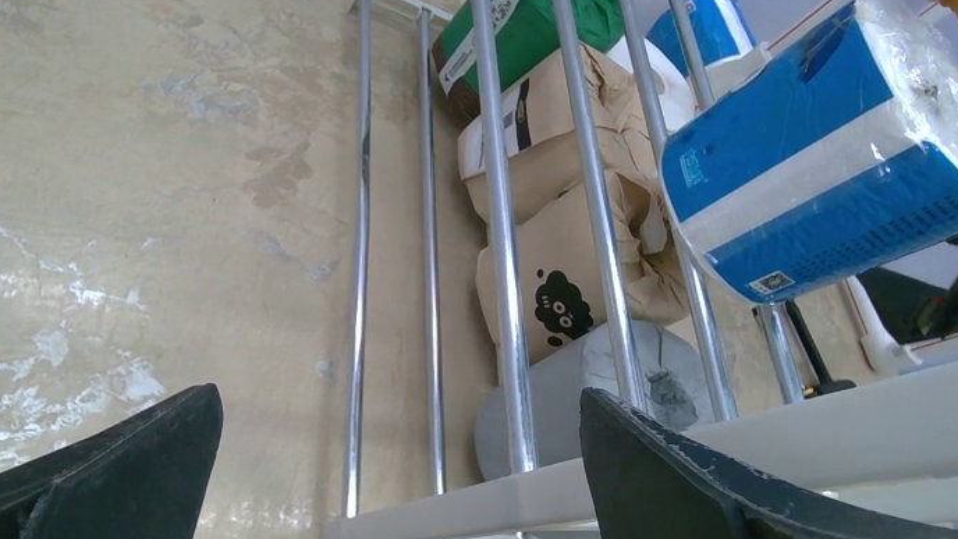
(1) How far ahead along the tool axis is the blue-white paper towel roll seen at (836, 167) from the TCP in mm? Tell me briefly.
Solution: 121 mm from the fingertips.
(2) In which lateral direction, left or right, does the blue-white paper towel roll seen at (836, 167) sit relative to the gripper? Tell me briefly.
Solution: From what I can see, right.
